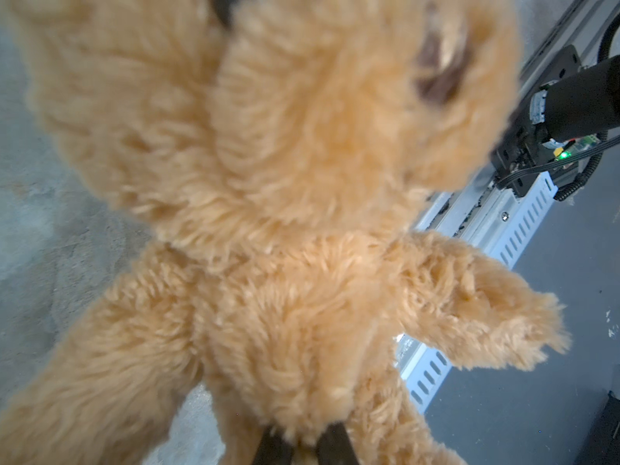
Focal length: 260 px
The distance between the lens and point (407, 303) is 10.1 cm.
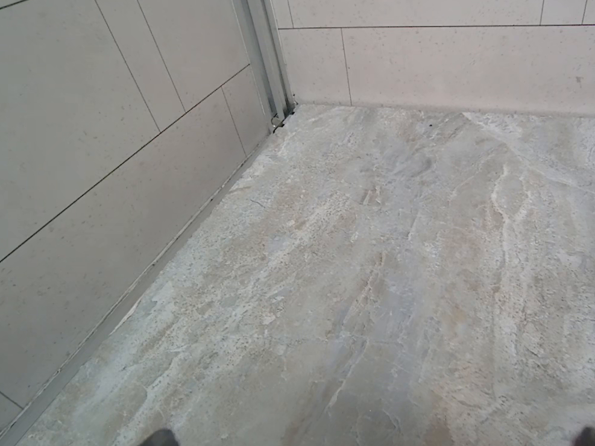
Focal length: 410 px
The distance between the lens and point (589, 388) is 18.5 cm.
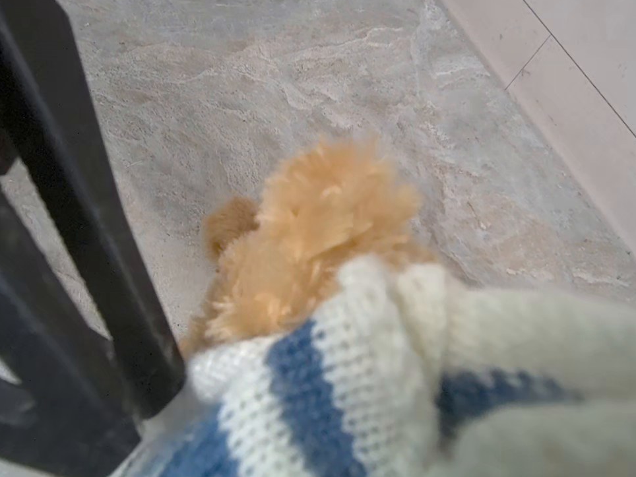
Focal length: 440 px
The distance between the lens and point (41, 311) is 6.3 cm.
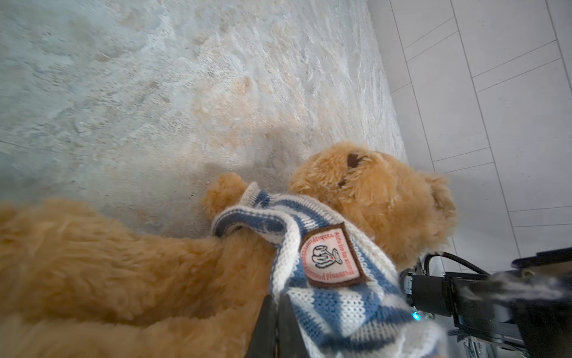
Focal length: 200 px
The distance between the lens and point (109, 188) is 13.7 cm.
